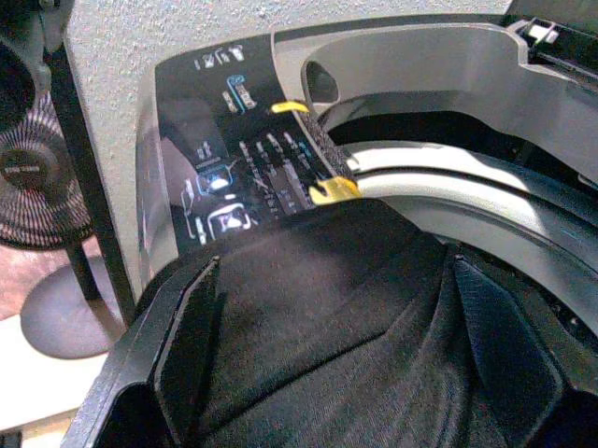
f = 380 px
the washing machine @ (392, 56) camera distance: 0.370 metres
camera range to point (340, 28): 0.350 metres
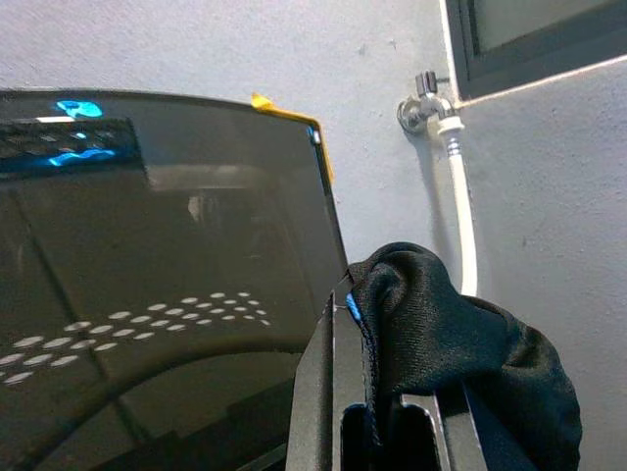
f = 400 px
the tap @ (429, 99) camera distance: 0.543 metres
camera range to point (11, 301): 0.225 metres
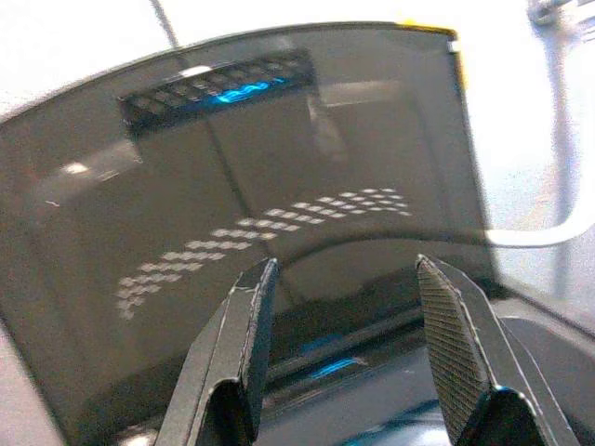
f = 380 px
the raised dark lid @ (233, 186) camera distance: 0.311 metres
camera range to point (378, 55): 0.322 metres
